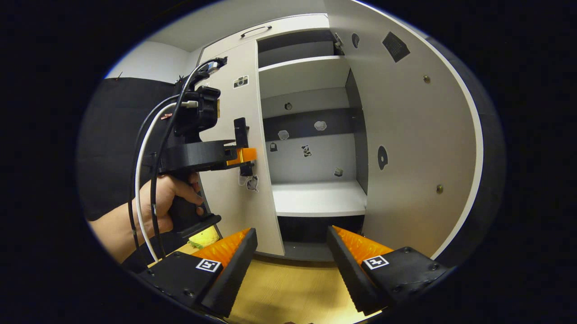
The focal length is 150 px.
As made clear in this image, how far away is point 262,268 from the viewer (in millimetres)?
426

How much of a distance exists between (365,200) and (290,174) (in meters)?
0.347

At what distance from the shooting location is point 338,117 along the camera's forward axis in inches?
20.63

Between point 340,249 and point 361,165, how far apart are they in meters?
0.409

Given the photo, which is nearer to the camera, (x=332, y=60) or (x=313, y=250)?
(x=332, y=60)

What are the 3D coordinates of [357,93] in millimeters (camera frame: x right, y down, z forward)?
(196, -234, 331)

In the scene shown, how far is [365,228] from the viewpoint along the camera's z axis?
0.276m

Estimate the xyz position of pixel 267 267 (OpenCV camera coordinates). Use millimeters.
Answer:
(-85, 463, 433)

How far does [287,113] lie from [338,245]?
58.0cm

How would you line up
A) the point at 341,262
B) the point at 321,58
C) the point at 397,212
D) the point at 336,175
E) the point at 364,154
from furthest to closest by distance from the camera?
the point at 336,175 → the point at 364,154 → the point at 321,58 → the point at 397,212 → the point at 341,262

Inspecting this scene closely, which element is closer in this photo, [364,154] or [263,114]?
[364,154]

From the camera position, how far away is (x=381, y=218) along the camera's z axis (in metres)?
0.189

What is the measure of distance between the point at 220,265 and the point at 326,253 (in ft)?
1.463

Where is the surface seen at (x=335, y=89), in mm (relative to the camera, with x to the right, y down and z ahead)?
(194, -361, 503)

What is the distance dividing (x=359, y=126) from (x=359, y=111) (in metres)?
0.065

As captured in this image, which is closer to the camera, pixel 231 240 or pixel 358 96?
pixel 231 240

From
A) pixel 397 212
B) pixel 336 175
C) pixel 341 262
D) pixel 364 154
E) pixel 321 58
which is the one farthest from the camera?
pixel 336 175

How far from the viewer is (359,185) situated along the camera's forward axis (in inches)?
18.35

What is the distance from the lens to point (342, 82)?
44.5 centimetres

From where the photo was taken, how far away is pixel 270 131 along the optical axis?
61.0 cm

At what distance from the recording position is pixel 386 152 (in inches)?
6.85

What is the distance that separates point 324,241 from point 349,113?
0.569 metres

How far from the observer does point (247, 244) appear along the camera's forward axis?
4.47 inches
